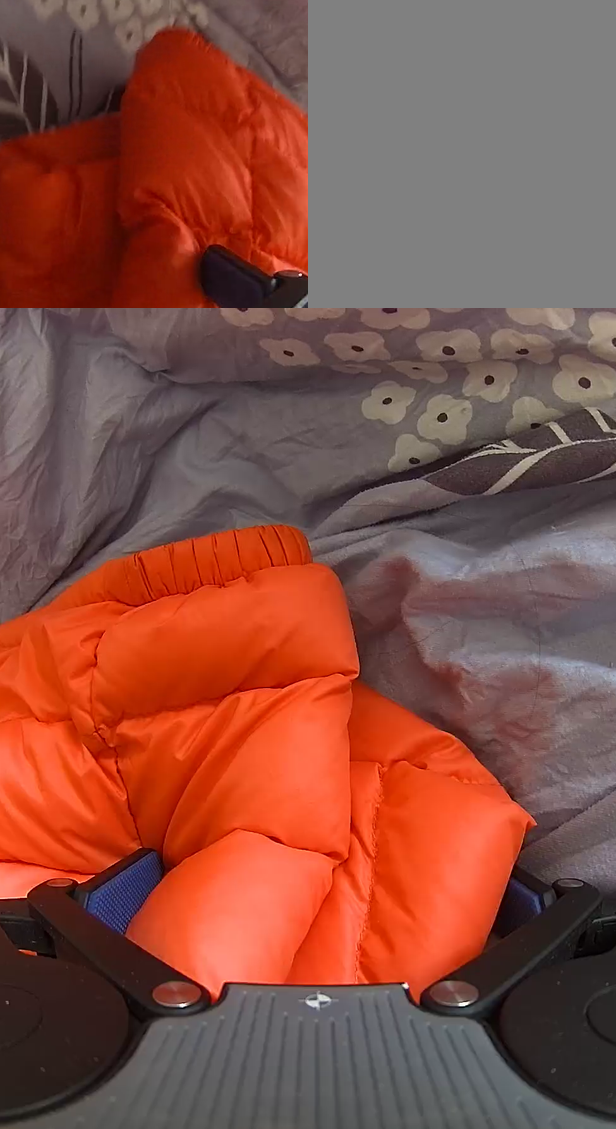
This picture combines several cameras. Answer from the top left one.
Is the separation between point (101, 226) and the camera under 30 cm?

yep

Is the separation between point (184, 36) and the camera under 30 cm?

yep

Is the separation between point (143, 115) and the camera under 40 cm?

yep

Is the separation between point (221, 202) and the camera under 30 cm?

yep

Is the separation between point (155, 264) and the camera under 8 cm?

nope

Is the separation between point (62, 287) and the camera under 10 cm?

nope

